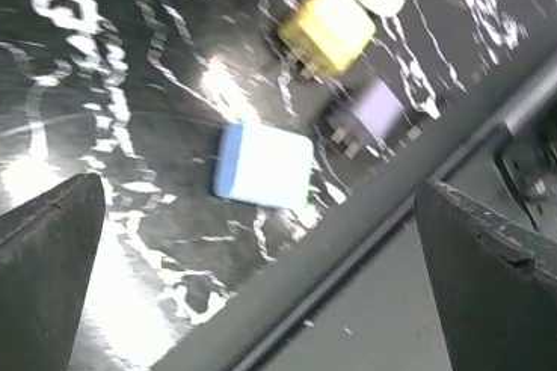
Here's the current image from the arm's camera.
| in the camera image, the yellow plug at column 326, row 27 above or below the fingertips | Above. |
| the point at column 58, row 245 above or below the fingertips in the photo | Below. |
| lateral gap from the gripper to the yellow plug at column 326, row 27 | Right by 0.035 m. |
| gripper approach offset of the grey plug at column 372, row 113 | 0.149 m. |
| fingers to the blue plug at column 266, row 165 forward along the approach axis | 0.102 m. |
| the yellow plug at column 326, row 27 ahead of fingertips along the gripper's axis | 0.184 m. |
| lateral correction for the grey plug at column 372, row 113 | Right. |
